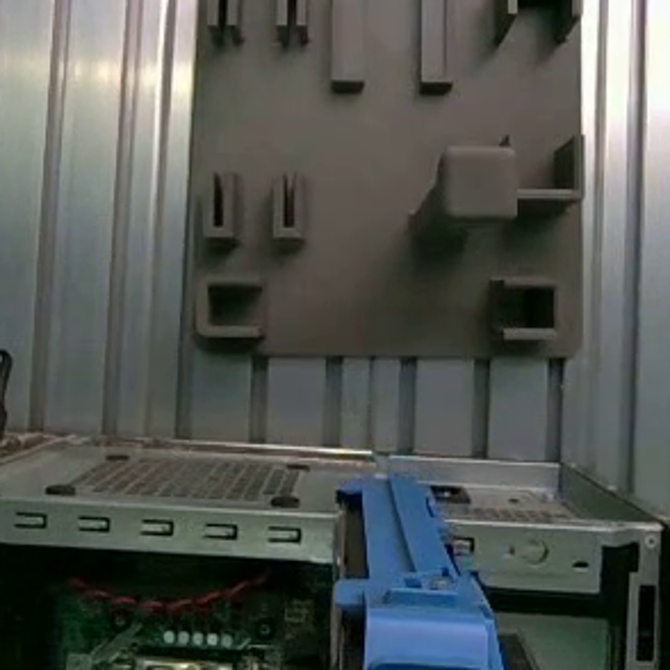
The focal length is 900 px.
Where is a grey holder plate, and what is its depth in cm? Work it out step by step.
Location: (390, 149)
Opposite edges: (192, 156), (584, 156)
Size in the image = 584 − 192 = 392 px
Actual size ≈ 20.4 cm
Depth = focal length × actual size ÷ size in the image = 900 × 20.4 ÷ 392 = 46.8 cm
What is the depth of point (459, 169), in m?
0.343
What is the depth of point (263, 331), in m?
0.458
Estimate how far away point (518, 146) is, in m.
0.481
